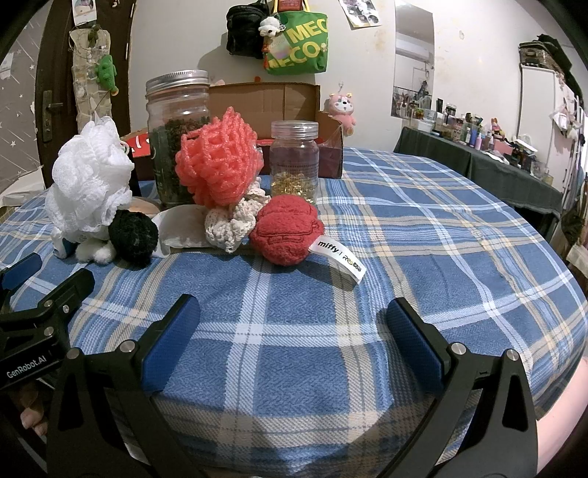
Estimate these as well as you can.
quick q: pixel [367, 107] farther from cam than pixel [246, 404]? True or false?
True
Pixel [356, 227] vs pixel [346, 149]: is the first one nearer the camera? True or false?
True
At what distance from the camera does pixel [321, 99] appear? Roughly is fine.
Roughly 115 cm
What's the depth of pixel [318, 390] in this frame? Roughly is fine.
Roughly 7 cm
From where this photo was taken, how far away is pixel [259, 350]? Roughly is fine.
Roughly 9 cm
Could you tell me how far apart pixel [356, 227] and pixel [259, 350] really are? Roughly is fine.
Roughly 12 cm
